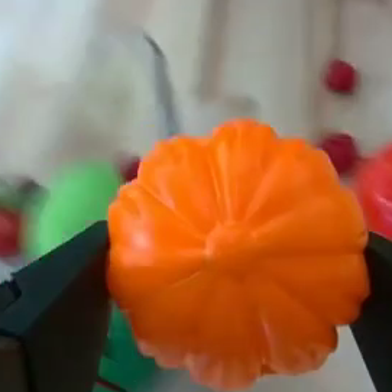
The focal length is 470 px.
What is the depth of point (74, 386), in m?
0.079
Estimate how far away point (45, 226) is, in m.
0.243
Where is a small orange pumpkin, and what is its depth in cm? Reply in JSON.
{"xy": [236, 250], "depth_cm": 7.7}
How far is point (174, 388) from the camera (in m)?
0.226
